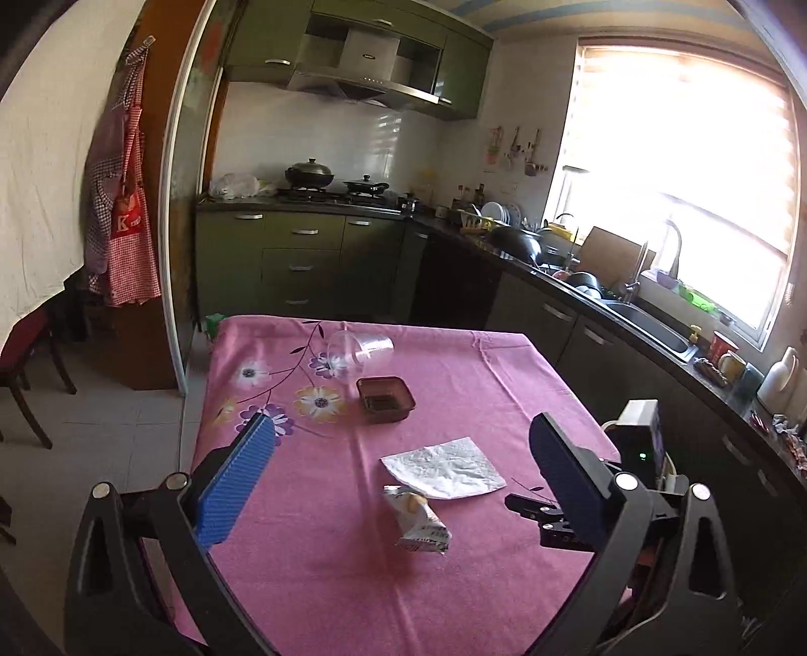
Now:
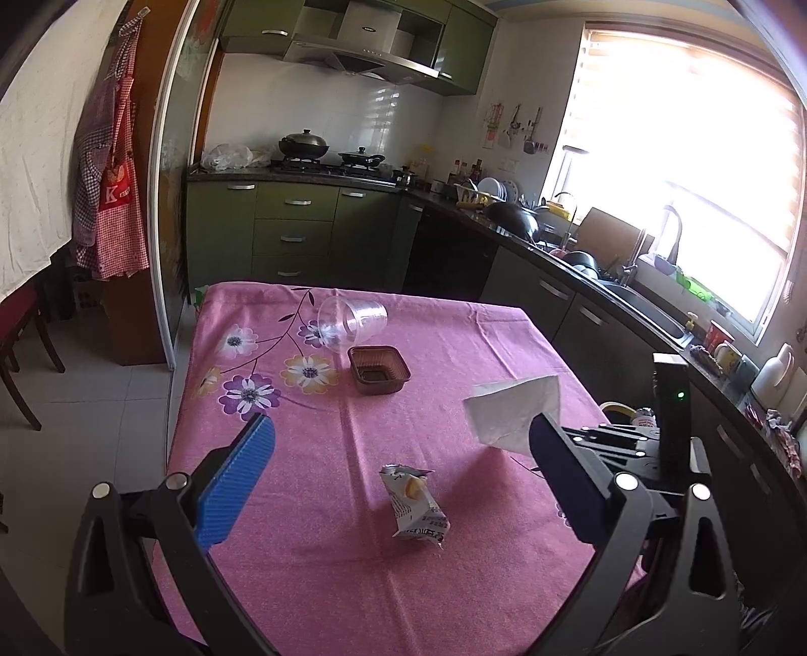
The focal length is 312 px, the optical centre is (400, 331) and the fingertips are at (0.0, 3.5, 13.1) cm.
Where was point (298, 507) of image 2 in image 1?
[309, 527]
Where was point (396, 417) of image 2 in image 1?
[402, 443]
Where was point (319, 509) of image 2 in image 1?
[329, 529]
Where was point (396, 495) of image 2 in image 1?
[399, 513]
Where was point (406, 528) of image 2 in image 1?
[406, 536]
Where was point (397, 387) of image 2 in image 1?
[403, 416]
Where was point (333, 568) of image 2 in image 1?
[342, 582]
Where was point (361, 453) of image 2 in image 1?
[369, 478]
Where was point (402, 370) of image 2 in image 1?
[407, 399]
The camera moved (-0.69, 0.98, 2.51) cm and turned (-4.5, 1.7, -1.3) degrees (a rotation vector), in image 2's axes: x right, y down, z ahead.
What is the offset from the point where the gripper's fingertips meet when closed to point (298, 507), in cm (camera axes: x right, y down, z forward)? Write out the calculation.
Match in image 1: (309, 527)
Lens distortion: too large to triangulate
Depth by eye ≈ 22.7 cm
Right of the camera ≈ -8.9 cm
Down from the camera ≈ 15.2 cm
Offset = (right, down, depth) - fingertips = (-8.9, 15.2, 22.7) - (0.0, 3.5, 13.1) = (-8.9, 11.7, 9.6) cm
Between the fingers? no
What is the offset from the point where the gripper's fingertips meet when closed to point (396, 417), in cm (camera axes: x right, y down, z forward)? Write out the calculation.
Match in image 1: (402, 443)
Lens distortion: small
Corrected for the turn = (402, 443) rotated by (4.5, -1.7, 1.3) degrees = (391, 416)
Parallax in x = 391 - 396 = -5 px, too small to triangulate
Depth by eye ≈ 34.9 cm
Right of the camera ≈ -0.5 cm
Down from the camera ≈ 9.9 cm
Offset = (right, down, depth) - fingertips = (-0.5, 9.9, 34.9) - (0.0, 3.5, 13.1) = (-0.5, 6.4, 21.8) cm
Between the fingers? no
